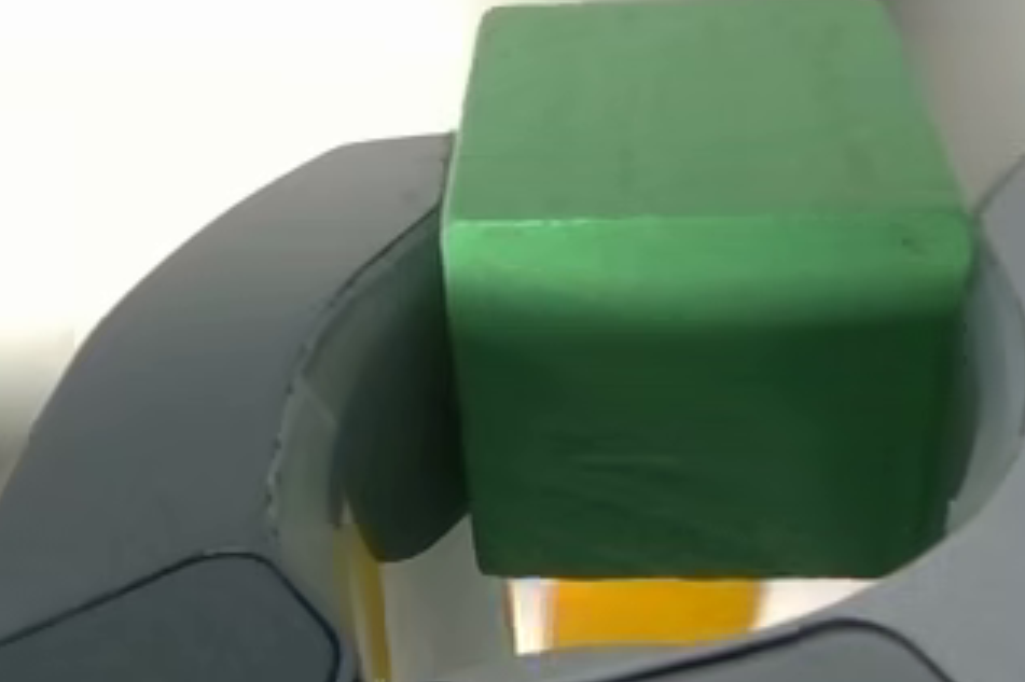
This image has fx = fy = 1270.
In reality, the green cube is 37 mm wide.
As far as I can tell, the green cube is 92 mm from the camera.
The estimated length of the green cube is 53 mm.
